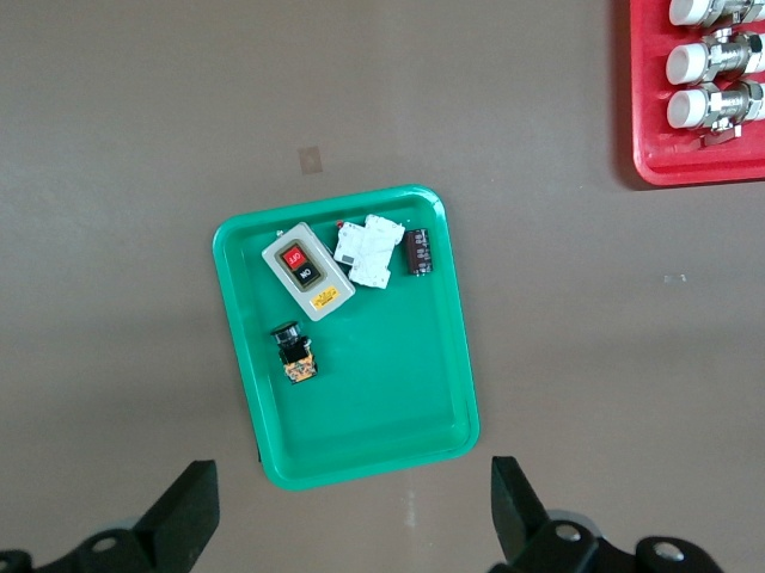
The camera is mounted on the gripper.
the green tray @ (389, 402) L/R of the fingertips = Right.
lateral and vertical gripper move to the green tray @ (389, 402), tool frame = 1.3 cm to the right and 11.1 cm down.
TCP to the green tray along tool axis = 40.1 cm.
